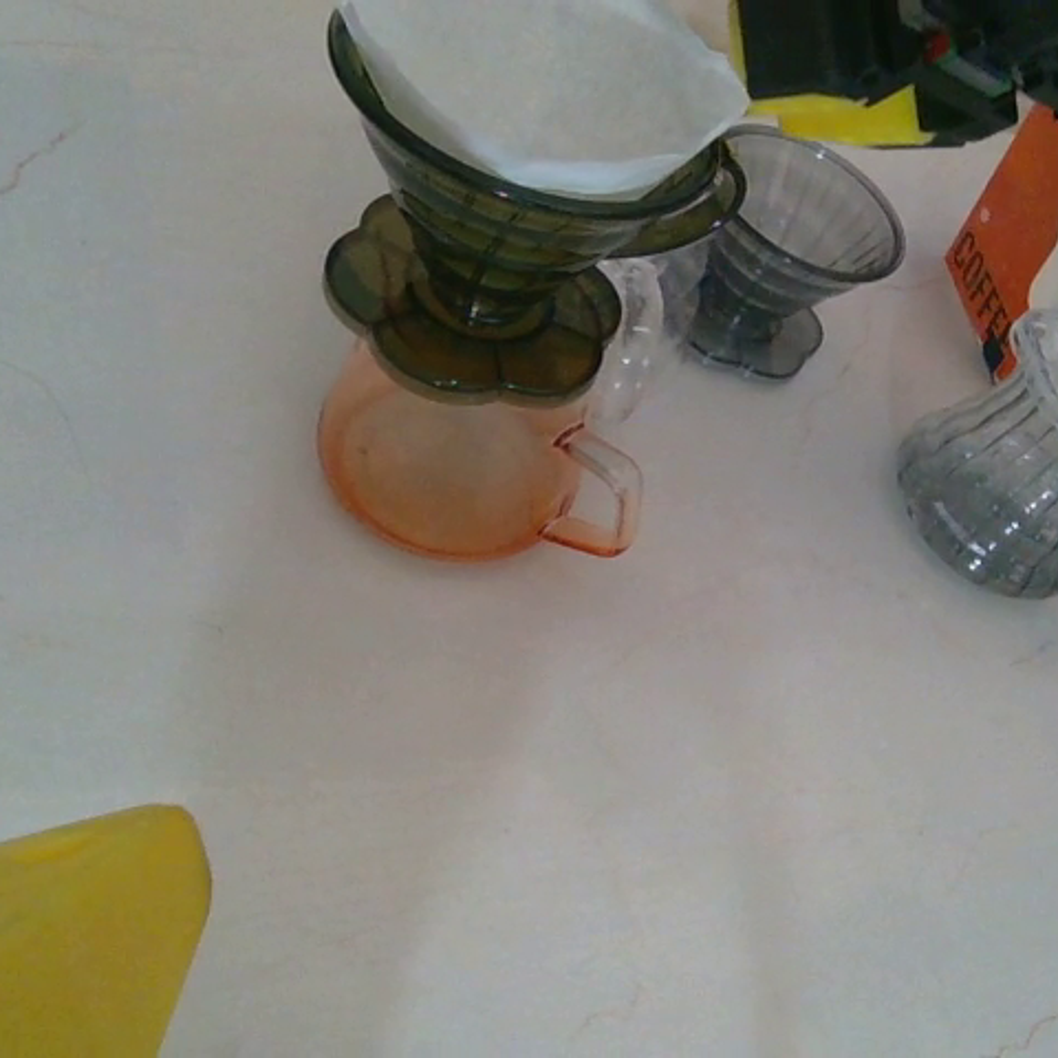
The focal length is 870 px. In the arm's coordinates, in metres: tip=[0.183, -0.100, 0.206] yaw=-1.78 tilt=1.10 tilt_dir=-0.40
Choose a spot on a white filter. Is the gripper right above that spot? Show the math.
White filter: pixel (547, 87)
Spot straight below the gripper: (398, 1026)
Offset right in the picture ~ -0.014 m, ignoring height (the point only appears right of the landing spot because of the viewpoint)
Offset up in the picture ~ 0.199 m
Picture right, in the arm's axes = (cos(yaw), sin(yaw)) = (cos(-1.78), sin(-1.78)) = (-0.208, -0.978)
Picture up, in the arm's axes = (-sin(yaw), cos(yaw)) = (0.978, -0.208)
Move = offset right * picture right + offset up * picture up = -0.014 * (-0.208, -0.978) + 0.199 * (0.978, -0.208) = (0.198, -0.028) m
Target = tip + move = (0.183, -0.100) + (0.198, -0.028) = (0.381, -0.128) m
Length of the move = sqrt(0.198**2 + (-0.028)**2) = 0.200 m
Lined up (within 0.02 m)? 0.200 >= 0.02, so no
